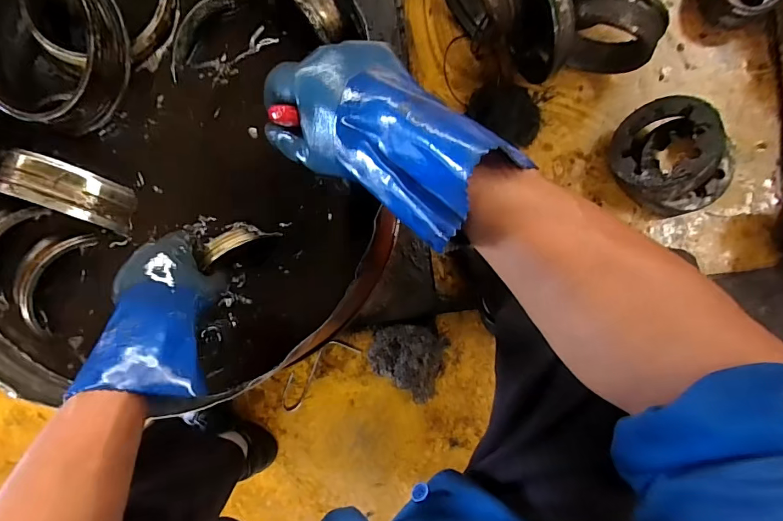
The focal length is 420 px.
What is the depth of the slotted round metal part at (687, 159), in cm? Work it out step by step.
Endpoints: (607, 156), (731, 156)
True span ≈ 22.3 cm
Apparent span = 731 − 607 = 124 px
Depth = focal length × true span ÷ apparent span = 420 × 22.3 ÷ 124 = 75.5 cm
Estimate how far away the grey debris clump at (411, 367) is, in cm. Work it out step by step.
Endpoints: (366, 355), (444, 355)
True span ≈ 15.4 cm
Apparent span = 444 − 366 = 78 px
Depth = focal length × true span ÷ apparent span = 420 × 15.4 ÷ 78 = 82.9 cm
